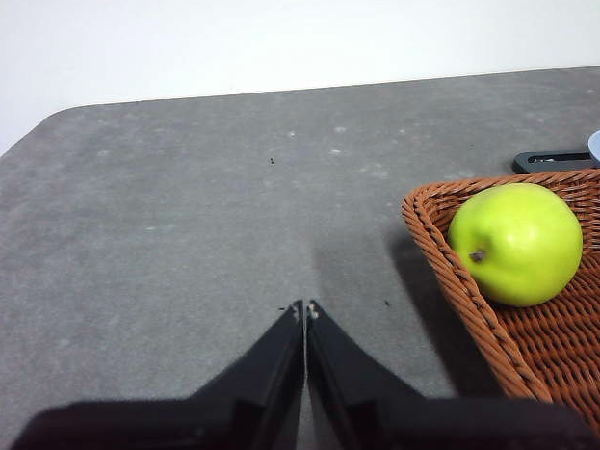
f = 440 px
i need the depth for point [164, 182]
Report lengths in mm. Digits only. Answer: 466
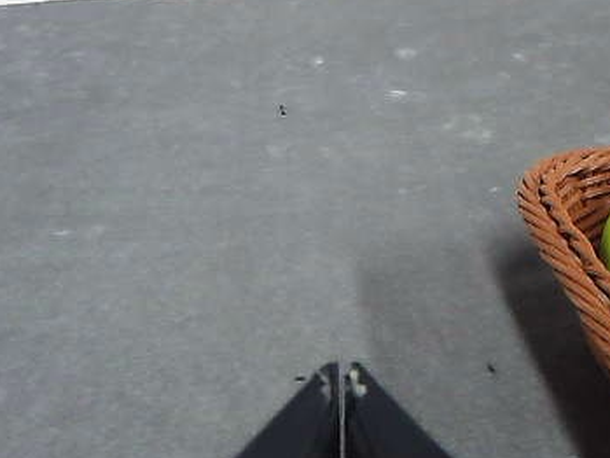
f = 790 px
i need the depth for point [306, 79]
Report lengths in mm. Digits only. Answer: 540
